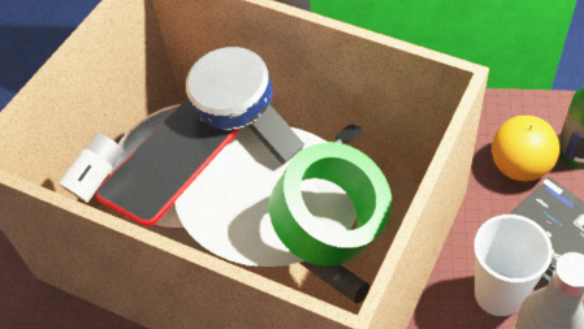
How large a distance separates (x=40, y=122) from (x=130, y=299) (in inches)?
7.76

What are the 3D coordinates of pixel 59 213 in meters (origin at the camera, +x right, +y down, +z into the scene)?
(-0.202, 0.043, 0.719)

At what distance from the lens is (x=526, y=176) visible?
0.91 metres

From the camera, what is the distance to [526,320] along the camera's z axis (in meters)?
0.69

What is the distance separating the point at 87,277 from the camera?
82.9cm

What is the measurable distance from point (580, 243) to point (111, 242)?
489mm

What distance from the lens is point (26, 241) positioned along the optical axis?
0.83 metres

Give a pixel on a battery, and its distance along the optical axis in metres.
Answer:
(91, 167), 0.780 metres

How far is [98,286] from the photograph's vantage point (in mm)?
837

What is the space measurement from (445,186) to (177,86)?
16.62 inches

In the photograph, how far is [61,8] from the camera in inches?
81.47

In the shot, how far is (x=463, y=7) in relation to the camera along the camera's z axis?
1362 millimetres

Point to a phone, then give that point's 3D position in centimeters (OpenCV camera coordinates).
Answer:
[164,167], at (-12.6, 0.3, 81.0)

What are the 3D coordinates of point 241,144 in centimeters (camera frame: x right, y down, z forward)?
(-5.3, -2.1, 85.7)

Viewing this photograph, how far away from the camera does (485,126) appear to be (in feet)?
3.27

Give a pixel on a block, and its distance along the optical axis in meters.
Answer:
[277,135], 0.837 meters

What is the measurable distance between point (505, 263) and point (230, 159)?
317mm
